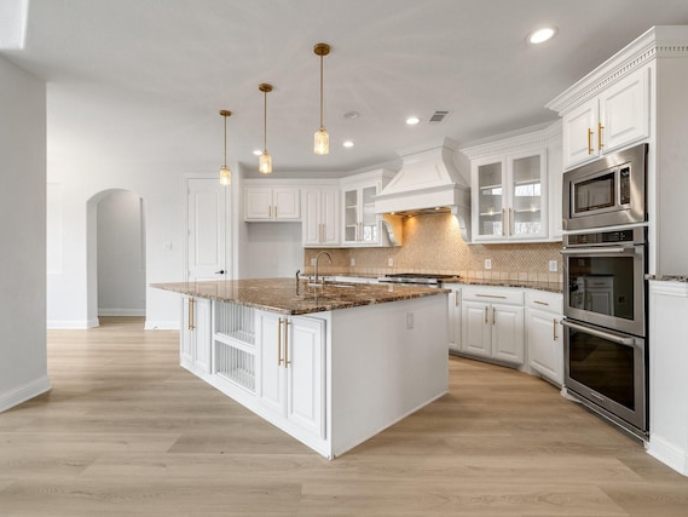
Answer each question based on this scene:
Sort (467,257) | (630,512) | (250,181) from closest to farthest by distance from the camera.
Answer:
1. (630,512)
2. (467,257)
3. (250,181)

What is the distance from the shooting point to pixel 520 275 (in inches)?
172

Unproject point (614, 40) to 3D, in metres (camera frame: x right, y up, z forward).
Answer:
(1.80, 1.45, 2.51)

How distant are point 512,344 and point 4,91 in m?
4.79

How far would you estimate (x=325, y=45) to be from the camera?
2.51 m

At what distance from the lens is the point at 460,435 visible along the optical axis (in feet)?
7.84

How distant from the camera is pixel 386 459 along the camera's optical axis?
2094mm

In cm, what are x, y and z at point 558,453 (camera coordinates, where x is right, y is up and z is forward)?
(123, -112, 217)

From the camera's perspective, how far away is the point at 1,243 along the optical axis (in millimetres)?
2675

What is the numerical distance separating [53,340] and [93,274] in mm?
1247

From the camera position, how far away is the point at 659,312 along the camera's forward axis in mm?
2148

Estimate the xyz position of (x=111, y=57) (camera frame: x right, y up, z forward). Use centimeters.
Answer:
(-169, 146, 267)

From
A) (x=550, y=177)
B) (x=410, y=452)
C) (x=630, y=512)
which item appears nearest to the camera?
(x=630, y=512)

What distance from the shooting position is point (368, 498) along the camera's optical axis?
5.77 feet

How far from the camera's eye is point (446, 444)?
227 cm

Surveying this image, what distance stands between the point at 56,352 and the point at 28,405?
175 centimetres

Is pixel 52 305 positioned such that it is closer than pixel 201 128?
No

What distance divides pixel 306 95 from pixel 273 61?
604 mm

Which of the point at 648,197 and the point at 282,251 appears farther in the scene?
the point at 282,251

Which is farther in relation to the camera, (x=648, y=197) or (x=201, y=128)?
(x=201, y=128)

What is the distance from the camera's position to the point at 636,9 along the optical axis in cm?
221

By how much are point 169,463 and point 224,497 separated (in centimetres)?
47

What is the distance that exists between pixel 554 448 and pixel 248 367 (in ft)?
7.43
